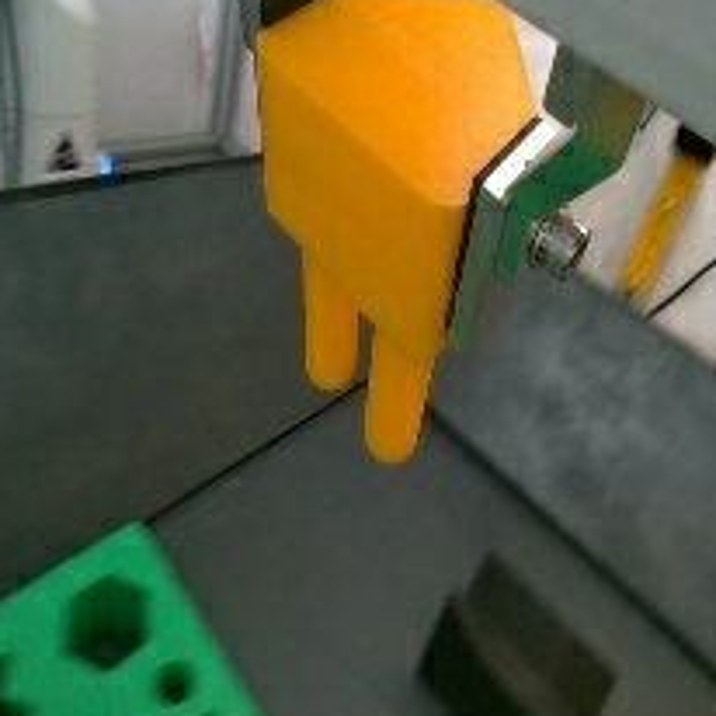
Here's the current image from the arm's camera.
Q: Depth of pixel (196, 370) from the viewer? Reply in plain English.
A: 48.5 cm from the camera.
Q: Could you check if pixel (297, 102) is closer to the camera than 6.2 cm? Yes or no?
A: no
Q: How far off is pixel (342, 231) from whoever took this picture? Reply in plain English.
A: Estimated at 13.9 cm.
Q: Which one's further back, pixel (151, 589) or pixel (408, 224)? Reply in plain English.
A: Pixel (151, 589) is further.
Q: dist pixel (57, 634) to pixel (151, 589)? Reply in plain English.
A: It comes to 5.7 cm.
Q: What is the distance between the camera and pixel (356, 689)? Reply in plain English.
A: 41.0 cm or so.
